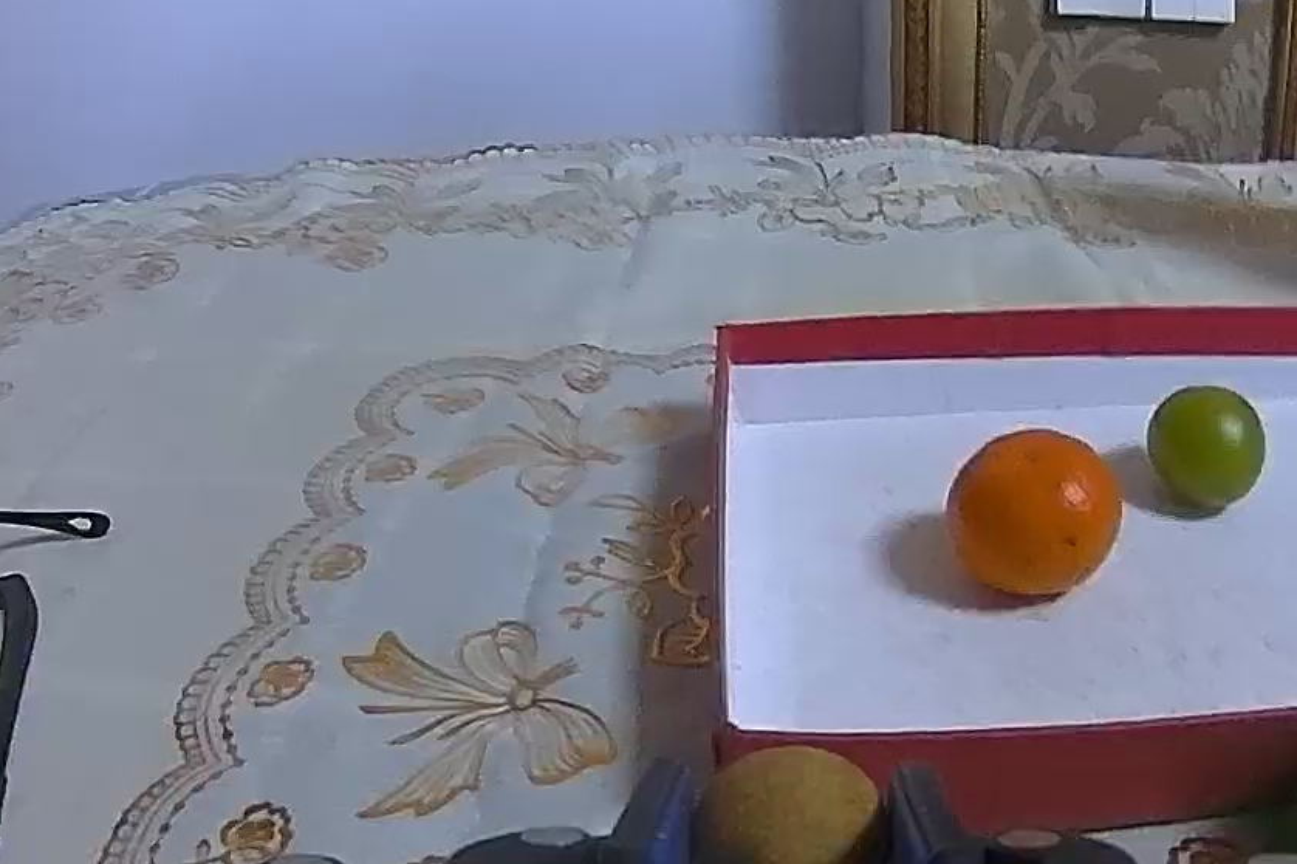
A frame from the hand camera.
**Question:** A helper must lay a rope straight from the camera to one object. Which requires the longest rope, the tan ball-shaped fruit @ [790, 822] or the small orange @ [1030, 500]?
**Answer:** The small orange

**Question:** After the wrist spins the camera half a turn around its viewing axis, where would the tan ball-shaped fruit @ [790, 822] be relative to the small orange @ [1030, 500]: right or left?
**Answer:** Right

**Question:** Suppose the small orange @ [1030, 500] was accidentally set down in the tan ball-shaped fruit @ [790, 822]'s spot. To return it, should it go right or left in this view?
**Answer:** Right

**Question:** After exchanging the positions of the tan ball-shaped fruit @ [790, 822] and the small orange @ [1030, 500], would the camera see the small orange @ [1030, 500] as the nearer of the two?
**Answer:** Yes

